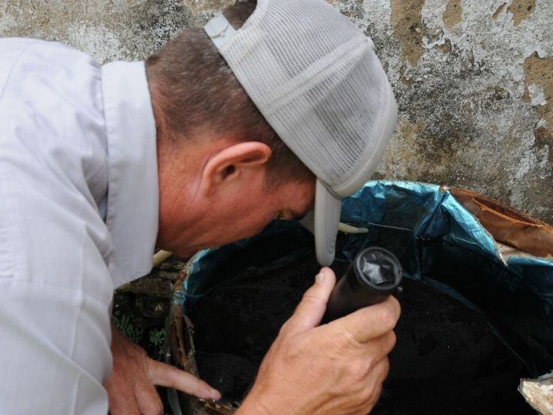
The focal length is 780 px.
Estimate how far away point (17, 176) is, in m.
0.60
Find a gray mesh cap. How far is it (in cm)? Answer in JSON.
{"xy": [312, 92], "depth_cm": 65.3}
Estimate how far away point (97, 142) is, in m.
0.66
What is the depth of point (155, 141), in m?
0.67
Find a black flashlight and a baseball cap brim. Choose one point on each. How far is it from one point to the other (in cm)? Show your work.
Black flashlight: at (365, 282), depth: about 61.9 cm
Baseball cap brim: at (325, 224), depth: about 74.1 cm
Offset across the image: about 5.0 cm
Depth offset = 74.1 - 61.9 = 12.2 cm
Straight-line distance = sqrt(offset across the image^2 + depth offset^2) = sqrt(5.0^2 + 12.2^2) = 13.2 cm
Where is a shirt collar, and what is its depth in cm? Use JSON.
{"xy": [129, 170], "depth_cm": 67.2}
